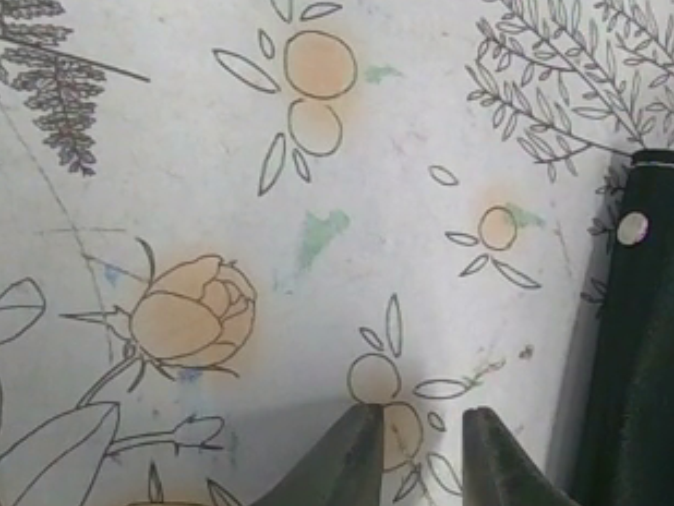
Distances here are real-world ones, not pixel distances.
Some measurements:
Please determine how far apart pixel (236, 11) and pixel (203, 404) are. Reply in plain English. approx 2.3 in
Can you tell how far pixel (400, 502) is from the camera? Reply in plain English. Its depth is about 6.0 in.
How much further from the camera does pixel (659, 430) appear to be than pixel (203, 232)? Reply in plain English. Pixel (659, 430) sits 0.9 in further back.
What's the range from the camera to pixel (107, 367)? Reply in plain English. Around 5.2 in.
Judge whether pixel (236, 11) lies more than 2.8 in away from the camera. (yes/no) yes
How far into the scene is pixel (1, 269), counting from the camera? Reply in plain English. Depth: 5.0 in.
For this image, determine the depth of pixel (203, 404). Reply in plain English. I'd estimate 5.4 in.
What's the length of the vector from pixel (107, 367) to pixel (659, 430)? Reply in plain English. The distance is about 3.8 in.
